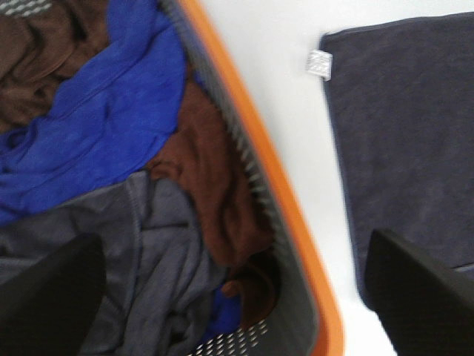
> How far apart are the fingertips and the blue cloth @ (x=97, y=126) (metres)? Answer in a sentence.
The gap between the jaw tips and the blue cloth @ (x=97, y=126) is about 0.283 metres.
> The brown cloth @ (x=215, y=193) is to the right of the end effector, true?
Nope.
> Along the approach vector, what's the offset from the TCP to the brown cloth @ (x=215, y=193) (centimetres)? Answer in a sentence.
Ignoring sideways offset, the brown cloth @ (x=215, y=193) is ahead of the fingertips along the approach axis by 18.9 centimetres.
